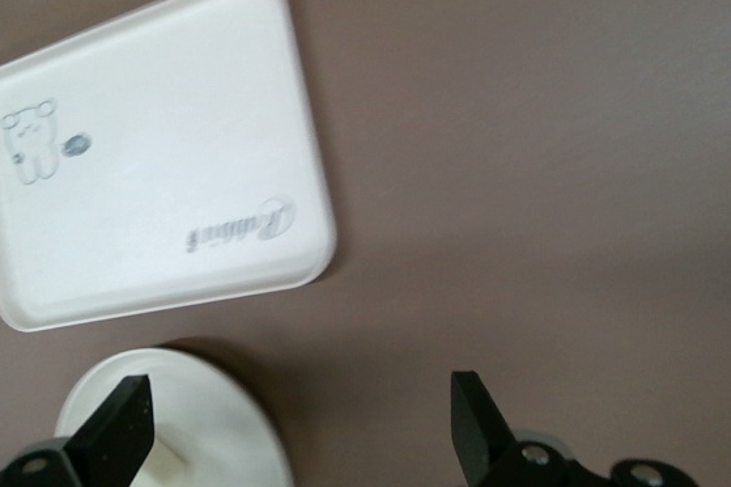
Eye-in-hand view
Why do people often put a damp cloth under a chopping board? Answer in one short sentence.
It keeps the board from sliding around while they cut.
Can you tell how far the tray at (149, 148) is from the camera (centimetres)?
37.4
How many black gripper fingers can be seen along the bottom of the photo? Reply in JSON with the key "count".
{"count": 2}
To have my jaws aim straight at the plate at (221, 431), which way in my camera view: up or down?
down
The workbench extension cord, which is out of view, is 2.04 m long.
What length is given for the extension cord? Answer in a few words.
2.04 m
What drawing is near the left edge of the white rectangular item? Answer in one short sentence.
It has a simple line drawing of a cartoon bear.
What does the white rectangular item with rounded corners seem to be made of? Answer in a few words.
It looks like plastic.
